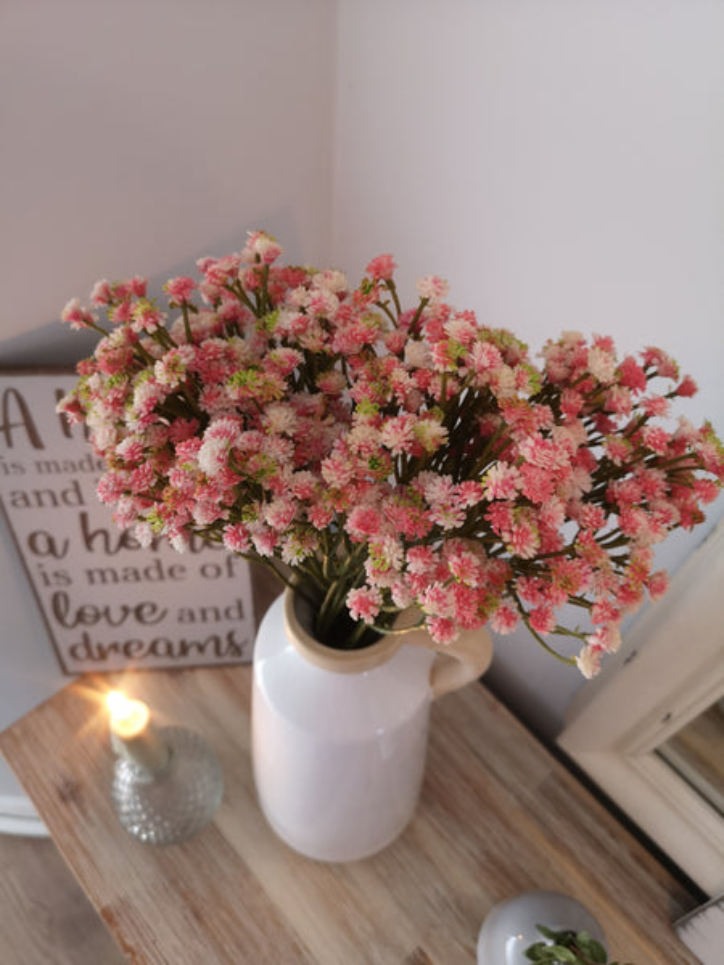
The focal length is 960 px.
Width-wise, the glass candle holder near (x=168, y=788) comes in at 103mm.
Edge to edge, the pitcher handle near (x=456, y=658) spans 35mm.
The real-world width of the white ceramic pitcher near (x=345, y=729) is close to 135mm.
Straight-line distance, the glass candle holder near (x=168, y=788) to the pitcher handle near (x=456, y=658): 303mm.
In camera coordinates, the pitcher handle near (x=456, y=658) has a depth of 726mm.
